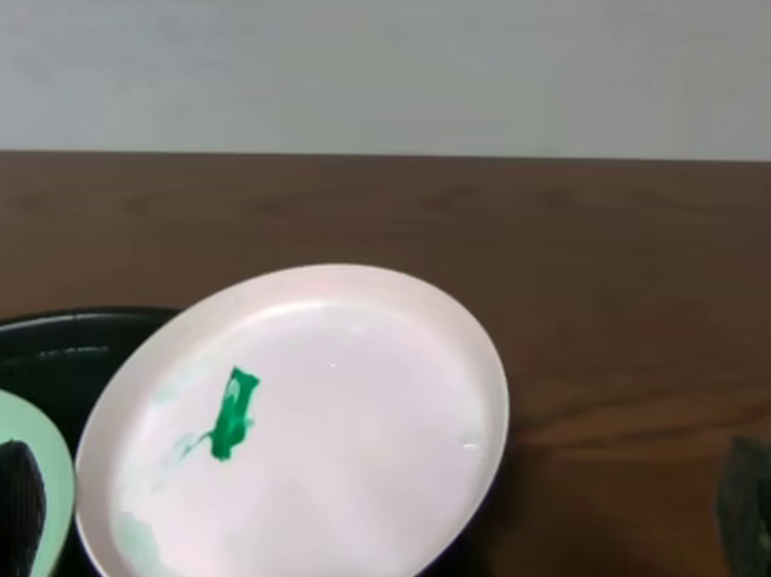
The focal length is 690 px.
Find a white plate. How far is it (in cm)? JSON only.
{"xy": [270, 538], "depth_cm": 25.9}
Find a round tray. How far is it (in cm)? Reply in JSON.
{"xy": [45, 356], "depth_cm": 36.3}
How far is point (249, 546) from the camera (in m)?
0.258
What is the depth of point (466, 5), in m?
0.527
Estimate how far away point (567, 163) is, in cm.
57.4
